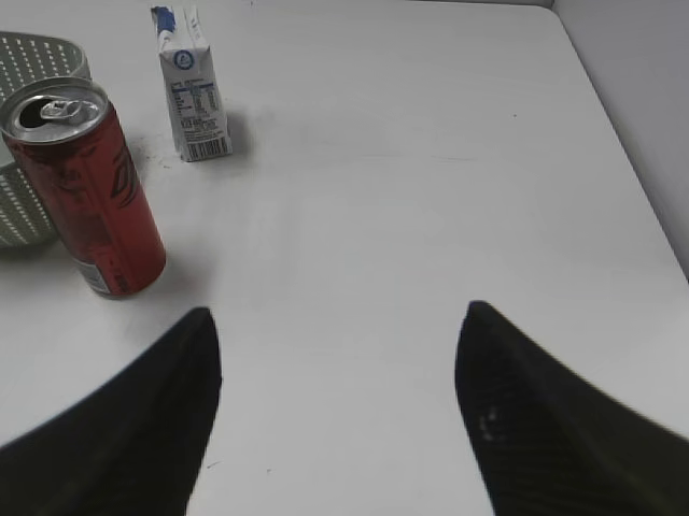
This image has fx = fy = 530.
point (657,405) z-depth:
332 millimeters
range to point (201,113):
412 millimeters
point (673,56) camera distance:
435 millimeters
